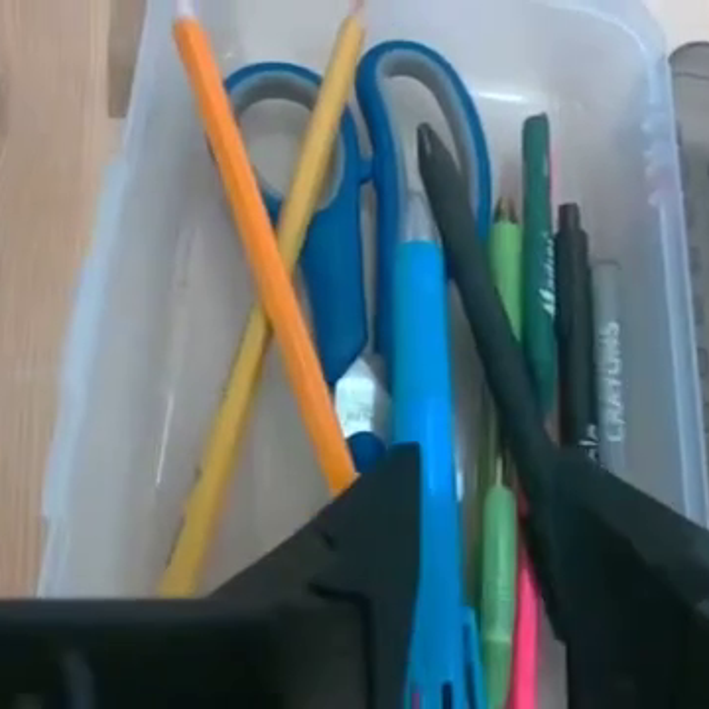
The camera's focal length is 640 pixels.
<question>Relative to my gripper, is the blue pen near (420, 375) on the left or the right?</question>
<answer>Left.</answer>
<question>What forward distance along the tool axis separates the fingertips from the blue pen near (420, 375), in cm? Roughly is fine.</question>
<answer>4cm.</answer>
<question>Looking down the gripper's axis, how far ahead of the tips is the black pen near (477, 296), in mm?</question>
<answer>55mm.</answer>
